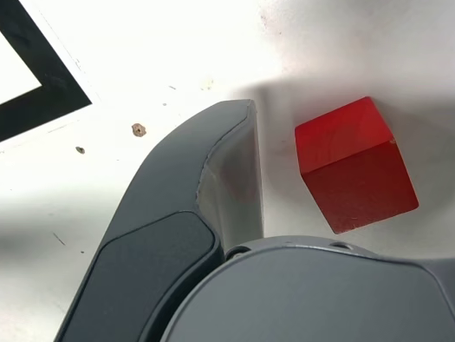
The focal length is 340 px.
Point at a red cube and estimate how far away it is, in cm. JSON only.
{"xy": [354, 164], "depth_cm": 13.6}
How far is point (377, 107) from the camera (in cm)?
16.5
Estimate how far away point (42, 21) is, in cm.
15.2
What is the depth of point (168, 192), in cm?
8.4
